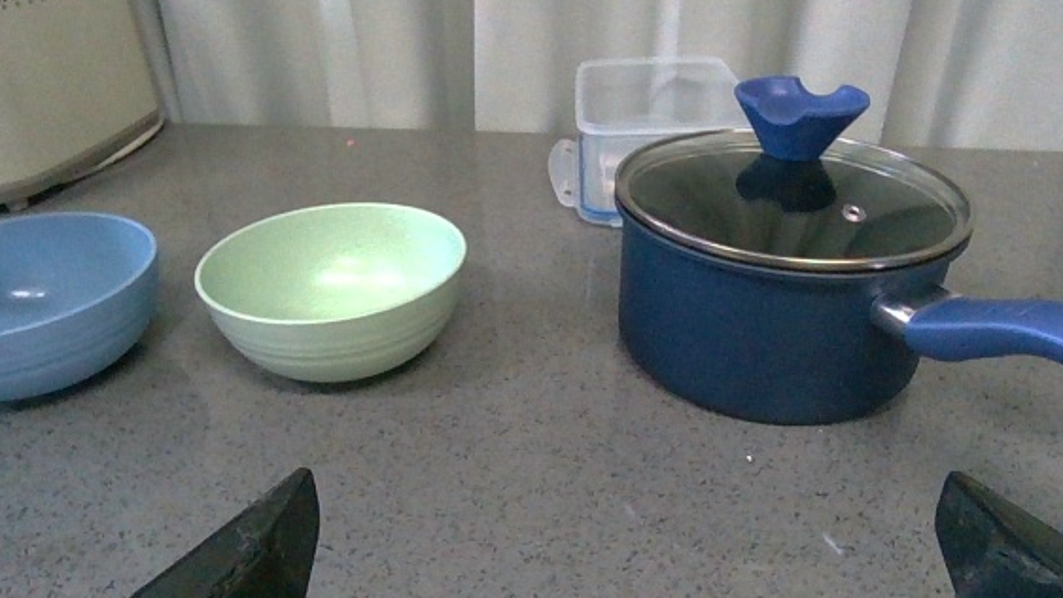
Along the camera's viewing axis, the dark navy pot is 11.8 inches out.
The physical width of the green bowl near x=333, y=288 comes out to 4.7 inches.
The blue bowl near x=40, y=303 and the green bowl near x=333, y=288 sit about 6.5 inches from each other.
